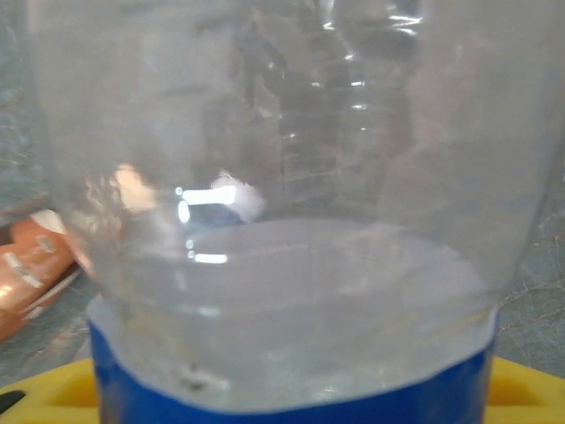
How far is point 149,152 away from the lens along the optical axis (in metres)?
0.28

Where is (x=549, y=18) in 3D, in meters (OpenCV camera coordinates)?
(0.186, -0.135, 0.257)

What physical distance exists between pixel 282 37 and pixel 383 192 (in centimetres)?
13.6

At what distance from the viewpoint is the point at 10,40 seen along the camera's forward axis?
313 mm

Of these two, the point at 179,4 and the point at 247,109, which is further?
the point at 179,4

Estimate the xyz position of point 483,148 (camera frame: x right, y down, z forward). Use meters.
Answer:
(0.130, -0.041, 0.244)

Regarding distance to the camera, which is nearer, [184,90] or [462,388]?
[462,388]

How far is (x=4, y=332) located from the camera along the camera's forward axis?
23.0cm

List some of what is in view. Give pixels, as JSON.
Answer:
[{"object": "clear blue-banded bottle", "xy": [291, 171]}]

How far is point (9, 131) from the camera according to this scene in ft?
0.97

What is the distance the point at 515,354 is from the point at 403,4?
0.24 metres

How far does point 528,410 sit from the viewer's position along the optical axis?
0.06 meters

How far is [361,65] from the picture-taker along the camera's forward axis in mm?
269

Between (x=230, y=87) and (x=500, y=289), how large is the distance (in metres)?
0.22

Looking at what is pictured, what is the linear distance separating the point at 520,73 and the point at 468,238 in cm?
11.8

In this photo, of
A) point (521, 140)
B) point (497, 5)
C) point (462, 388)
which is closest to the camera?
point (462, 388)

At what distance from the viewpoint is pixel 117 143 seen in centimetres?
28.1

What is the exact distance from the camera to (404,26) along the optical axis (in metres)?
0.27
